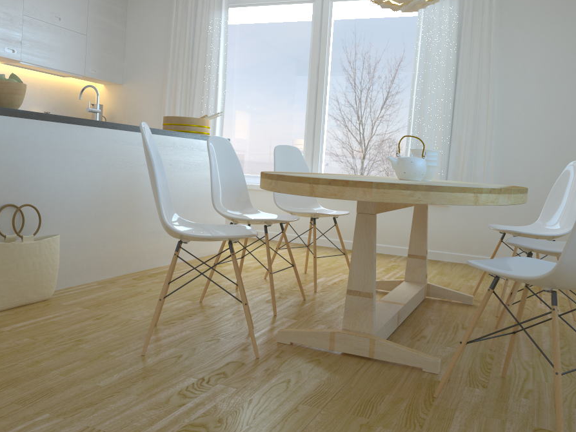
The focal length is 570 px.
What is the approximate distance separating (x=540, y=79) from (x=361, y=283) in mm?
3276

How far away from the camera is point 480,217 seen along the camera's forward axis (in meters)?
4.96

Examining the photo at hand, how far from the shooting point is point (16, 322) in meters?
2.52

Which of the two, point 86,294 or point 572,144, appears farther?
point 572,144

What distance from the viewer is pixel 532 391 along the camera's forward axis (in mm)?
2110

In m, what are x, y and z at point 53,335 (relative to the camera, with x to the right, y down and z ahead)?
(-0.96, 0.49, 2.38)

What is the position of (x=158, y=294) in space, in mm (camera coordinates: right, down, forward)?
(-720, 434, 3196)

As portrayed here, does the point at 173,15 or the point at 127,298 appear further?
the point at 173,15

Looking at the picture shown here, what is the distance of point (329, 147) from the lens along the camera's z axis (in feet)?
18.2

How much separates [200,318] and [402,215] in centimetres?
290

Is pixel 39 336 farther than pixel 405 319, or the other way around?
pixel 405 319

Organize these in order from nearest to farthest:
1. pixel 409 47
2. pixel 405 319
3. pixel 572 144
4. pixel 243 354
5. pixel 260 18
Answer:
pixel 243 354
pixel 405 319
pixel 572 144
pixel 409 47
pixel 260 18

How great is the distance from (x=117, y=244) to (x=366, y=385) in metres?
2.06

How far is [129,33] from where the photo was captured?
632 cm

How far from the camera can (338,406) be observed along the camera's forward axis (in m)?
1.86

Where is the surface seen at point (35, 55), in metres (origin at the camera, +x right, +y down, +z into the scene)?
(-2.35, -1.50, 5.25)

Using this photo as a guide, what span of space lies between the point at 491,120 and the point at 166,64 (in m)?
3.39

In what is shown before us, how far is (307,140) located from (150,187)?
220cm

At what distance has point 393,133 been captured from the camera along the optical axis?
5.31 meters

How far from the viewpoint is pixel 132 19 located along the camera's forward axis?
20.7 ft

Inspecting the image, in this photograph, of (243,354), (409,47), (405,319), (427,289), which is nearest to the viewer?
(243,354)

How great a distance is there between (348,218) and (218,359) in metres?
3.36

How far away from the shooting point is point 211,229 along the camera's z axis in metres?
2.53
